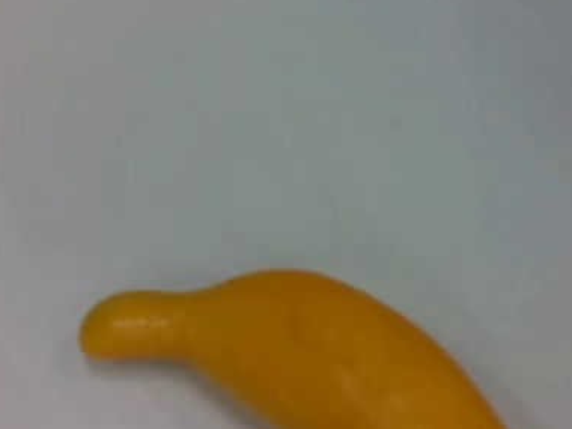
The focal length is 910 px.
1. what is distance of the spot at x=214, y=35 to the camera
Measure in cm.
28.0
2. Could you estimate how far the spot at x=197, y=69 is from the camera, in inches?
10.7
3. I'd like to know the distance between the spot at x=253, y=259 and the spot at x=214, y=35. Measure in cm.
7.7
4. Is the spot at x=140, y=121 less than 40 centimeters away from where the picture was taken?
Yep.
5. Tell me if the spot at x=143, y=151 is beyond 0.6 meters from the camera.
Nope.
